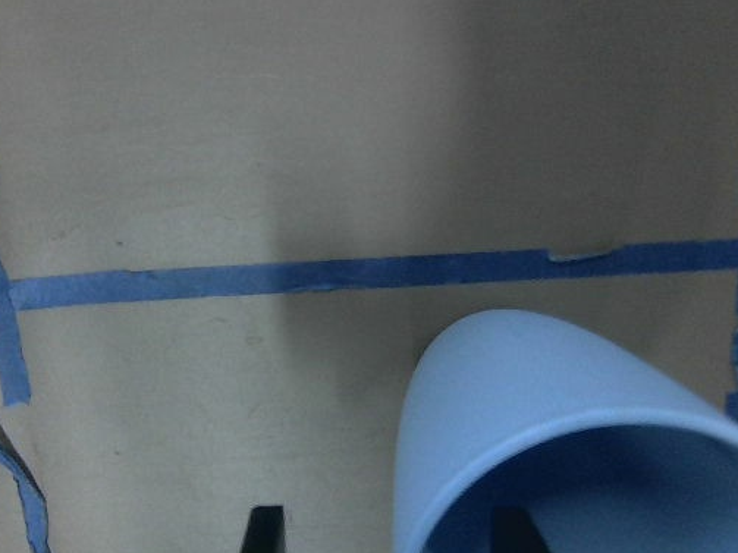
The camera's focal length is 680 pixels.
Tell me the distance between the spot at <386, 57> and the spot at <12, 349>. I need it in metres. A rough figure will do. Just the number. 0.15
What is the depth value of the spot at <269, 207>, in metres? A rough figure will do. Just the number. 0.21
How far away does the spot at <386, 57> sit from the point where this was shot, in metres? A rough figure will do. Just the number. 0.20
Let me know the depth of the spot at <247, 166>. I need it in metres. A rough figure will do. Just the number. 0.21
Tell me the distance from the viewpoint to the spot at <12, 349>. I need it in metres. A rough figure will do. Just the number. 0.22
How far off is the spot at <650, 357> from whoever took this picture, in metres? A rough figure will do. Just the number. 0.22
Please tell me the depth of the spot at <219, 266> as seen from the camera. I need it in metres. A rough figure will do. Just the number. 0.21
